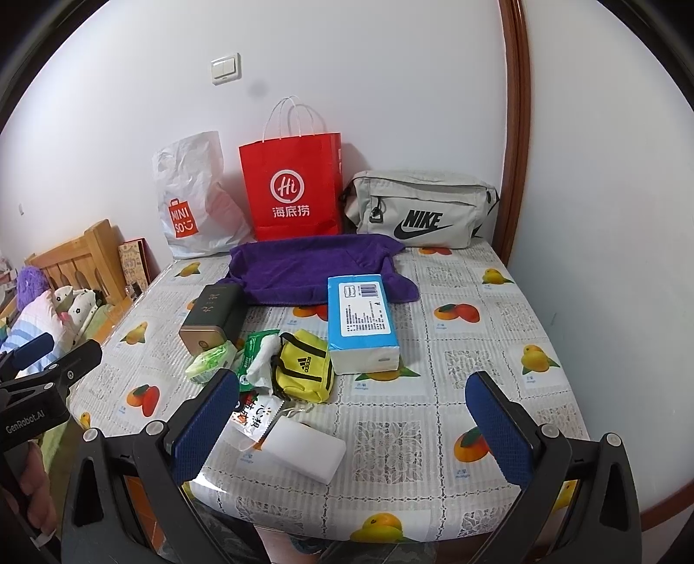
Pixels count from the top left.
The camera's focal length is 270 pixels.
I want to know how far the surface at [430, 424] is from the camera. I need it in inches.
The depth is 11.4 inches.

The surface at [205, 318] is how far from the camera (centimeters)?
Looks like 36.2 centimeters.

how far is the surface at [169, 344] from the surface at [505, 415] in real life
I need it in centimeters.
Straight line: 50.6 centimeters.

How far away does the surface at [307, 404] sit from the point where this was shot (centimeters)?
It's about 32.0 centimeters away.

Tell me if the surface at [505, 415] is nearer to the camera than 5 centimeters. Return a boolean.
False

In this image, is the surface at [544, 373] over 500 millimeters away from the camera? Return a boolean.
False

